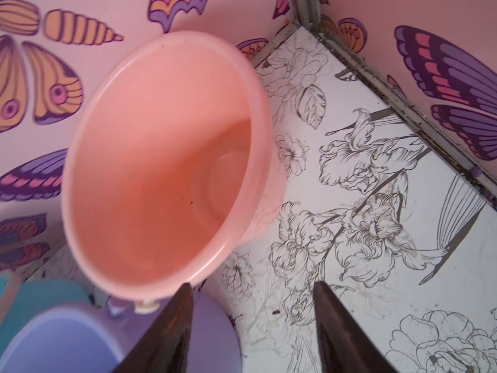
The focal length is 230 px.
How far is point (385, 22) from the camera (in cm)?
27.1
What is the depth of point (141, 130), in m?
0.26
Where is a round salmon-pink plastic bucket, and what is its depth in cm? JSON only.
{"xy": [159, 164], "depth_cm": 30.4}
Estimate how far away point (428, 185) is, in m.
0.26
